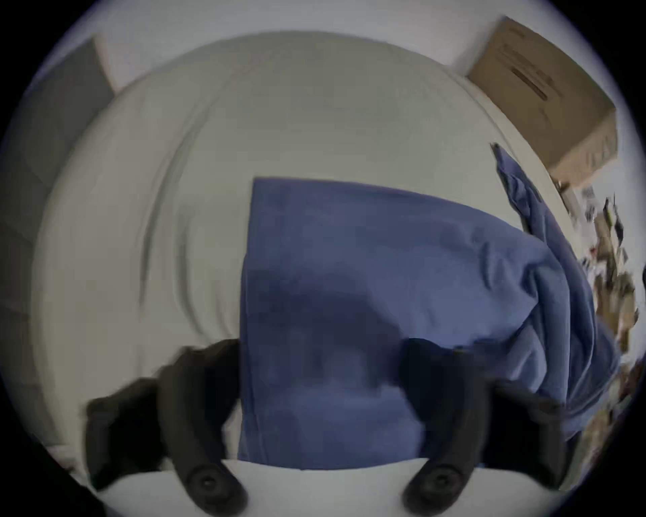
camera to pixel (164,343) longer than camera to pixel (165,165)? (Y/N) N
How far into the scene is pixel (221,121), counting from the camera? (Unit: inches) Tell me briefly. 4.9 inches from the camera.
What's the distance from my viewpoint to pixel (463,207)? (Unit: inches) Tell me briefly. I'd say 4.8 inches.
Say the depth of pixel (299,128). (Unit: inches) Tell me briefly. That's 4.9 inches.
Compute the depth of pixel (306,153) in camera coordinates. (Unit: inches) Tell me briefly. Its depth is about 4.6 inches.
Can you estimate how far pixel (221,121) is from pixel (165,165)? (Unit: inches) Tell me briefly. It comes to 2.4 inches.
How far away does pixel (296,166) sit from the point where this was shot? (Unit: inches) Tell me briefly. The camera is 4.5 inches from pixel (296,166).
